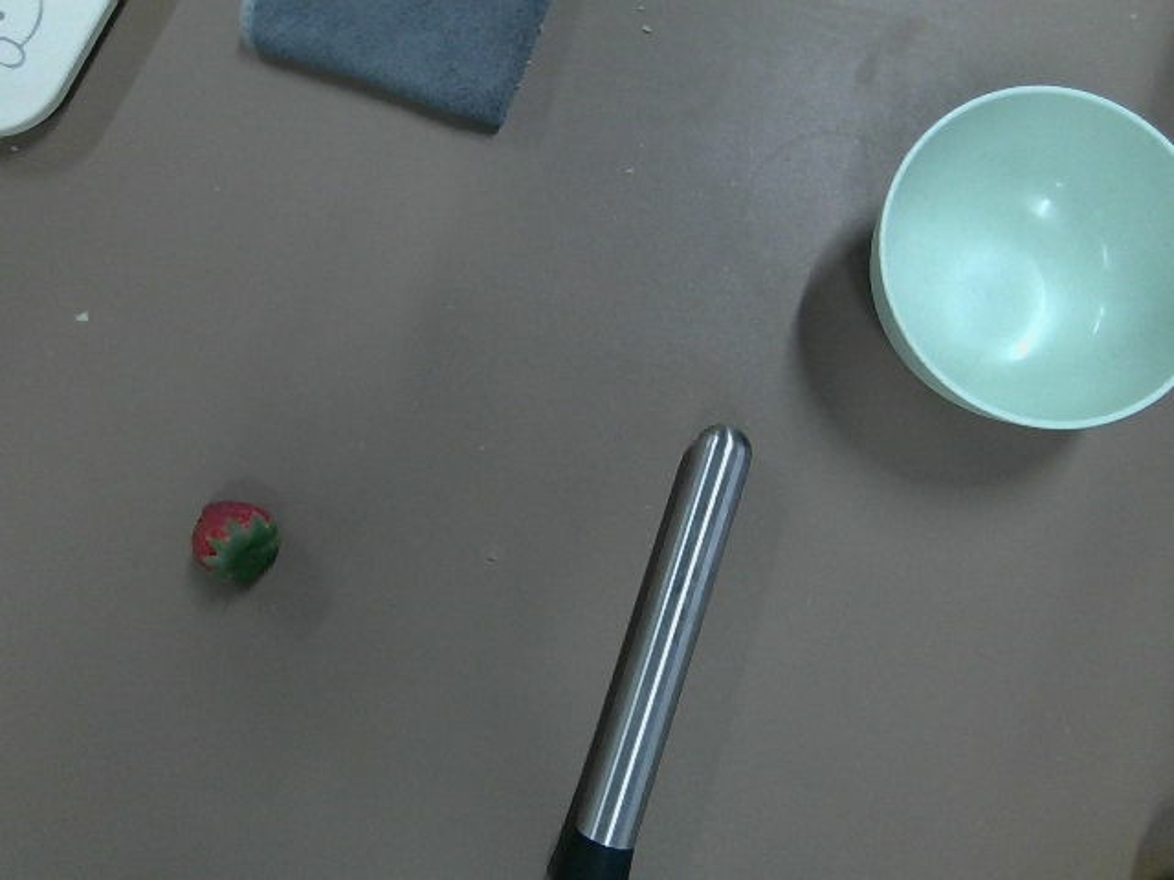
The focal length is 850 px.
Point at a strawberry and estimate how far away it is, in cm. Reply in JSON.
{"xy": [233, 536], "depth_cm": 33.0}
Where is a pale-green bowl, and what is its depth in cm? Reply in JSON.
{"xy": [1024, 237], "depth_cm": 36.6}
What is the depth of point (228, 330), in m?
0.366
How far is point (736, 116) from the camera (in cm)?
38.2
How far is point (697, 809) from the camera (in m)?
0.352
